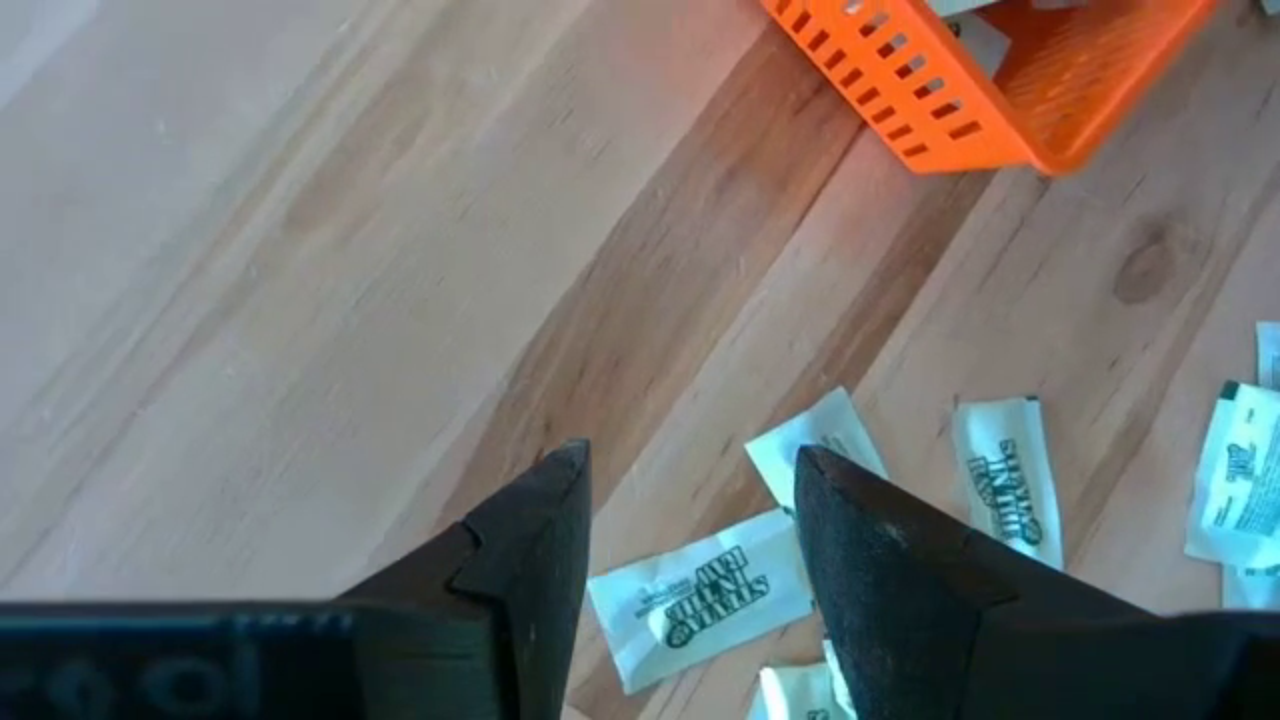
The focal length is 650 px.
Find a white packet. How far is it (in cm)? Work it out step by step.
Location: (701, 599)
Edges: (686, 547), (725, 650)
Size in pixels = sqrt((725 - 686)^2 + (650 - 547)^2) = 110 px
Actual size: about 3.3 cm
Depth = focal length * actual size / size in pixels = 650 * 3.3 / 110 = 19.5 cm
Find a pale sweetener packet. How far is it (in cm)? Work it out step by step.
Location: (1233, 519)
Edges: (1230, 565), (1252, 387)
Size in pixels = sqrt((1252 - 1230)^2 + (565 - 387)^2) = 179 px
Actual size: about 6.3 cm
Depth = focal length * actual size / size in pixels = 650 * 6.3 / 179 = 22.9 cm
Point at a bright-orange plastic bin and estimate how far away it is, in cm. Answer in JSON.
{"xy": [957, 119], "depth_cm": 16.1}
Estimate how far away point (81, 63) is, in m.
0.159
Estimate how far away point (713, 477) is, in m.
0.190
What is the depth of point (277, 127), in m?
0.168
